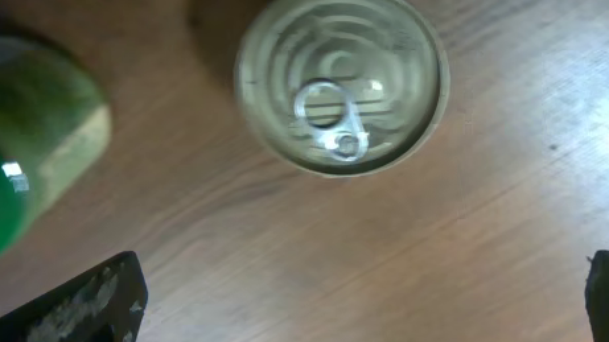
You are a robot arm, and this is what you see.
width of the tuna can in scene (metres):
0.076
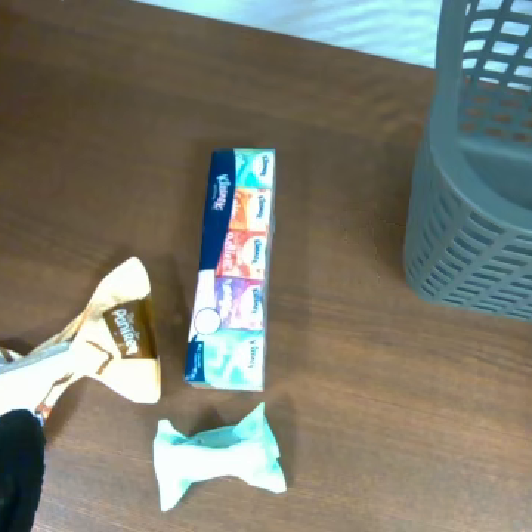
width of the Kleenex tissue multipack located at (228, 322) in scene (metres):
0.070
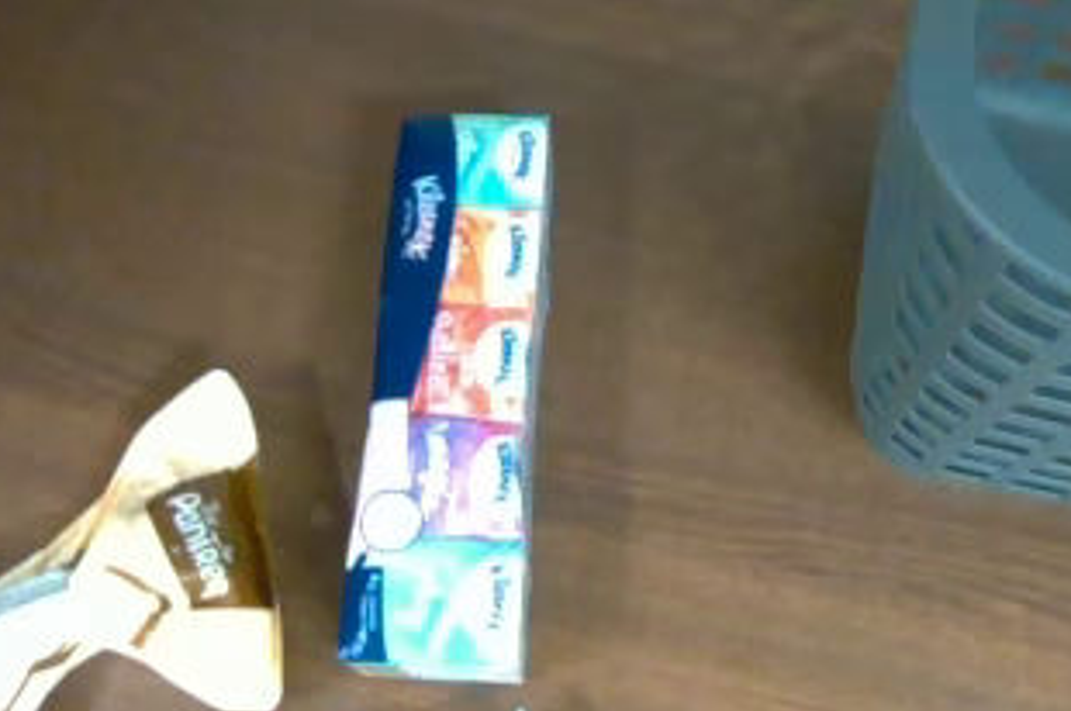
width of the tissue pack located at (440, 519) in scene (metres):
0.069
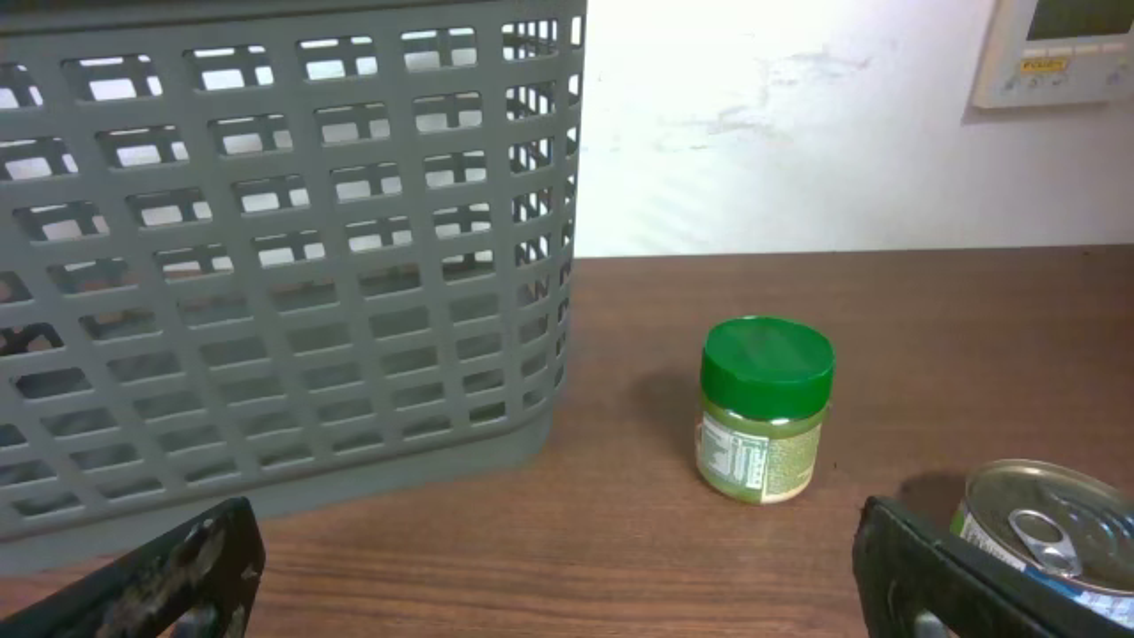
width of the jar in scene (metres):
0.061
